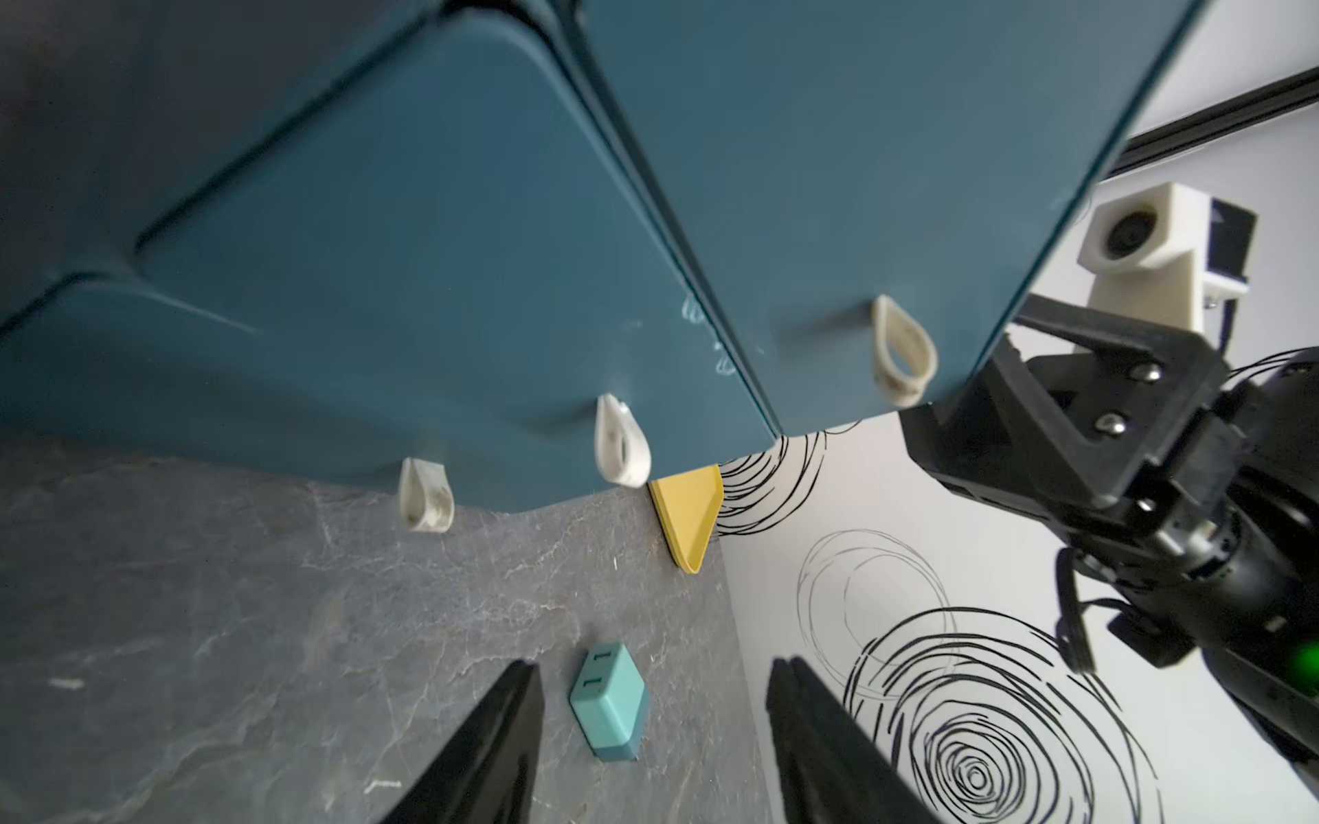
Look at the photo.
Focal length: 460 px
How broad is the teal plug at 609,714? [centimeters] 4.6 cm
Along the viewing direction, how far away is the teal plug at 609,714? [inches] 10.0 in
